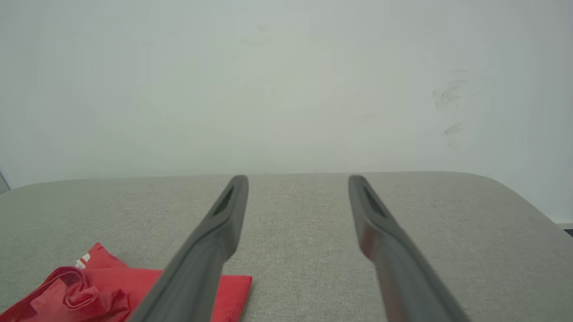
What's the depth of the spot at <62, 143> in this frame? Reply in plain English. Depth: 0.794 m.
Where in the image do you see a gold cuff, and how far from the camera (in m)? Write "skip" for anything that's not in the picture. skip
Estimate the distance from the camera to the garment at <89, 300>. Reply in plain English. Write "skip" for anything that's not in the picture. Looks like 0.197 m.
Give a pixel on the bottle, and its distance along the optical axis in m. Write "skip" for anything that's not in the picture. skip
